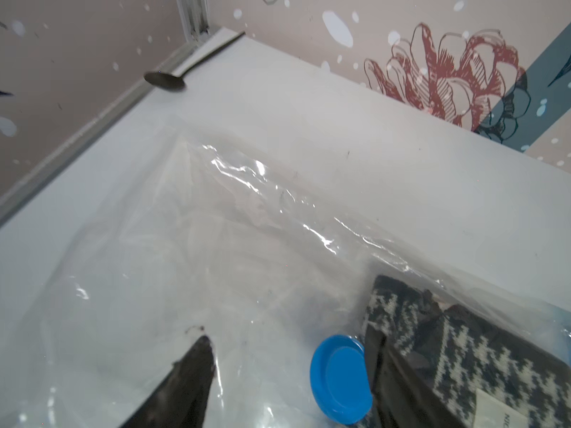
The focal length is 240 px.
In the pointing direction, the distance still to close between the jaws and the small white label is 3.5 cm.
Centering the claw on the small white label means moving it 16.1 cm right and 12.7 cm down.
